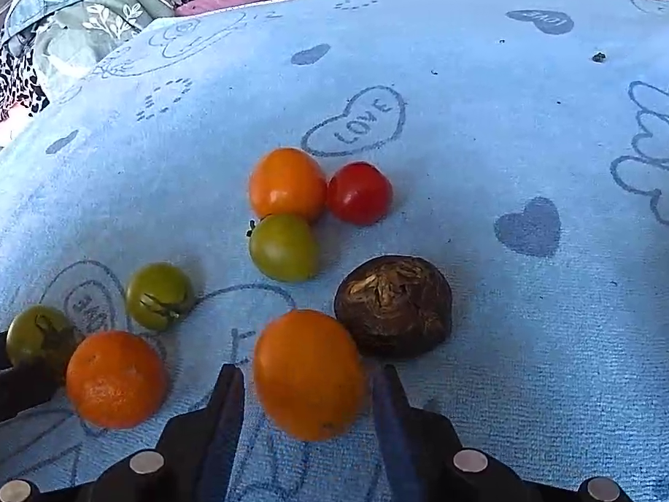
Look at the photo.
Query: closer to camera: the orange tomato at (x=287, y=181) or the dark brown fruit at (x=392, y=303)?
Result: the dark brown fruit
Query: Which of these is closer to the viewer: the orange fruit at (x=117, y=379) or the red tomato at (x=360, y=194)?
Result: the orange fruit
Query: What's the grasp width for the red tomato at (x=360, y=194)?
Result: 2.8 cm
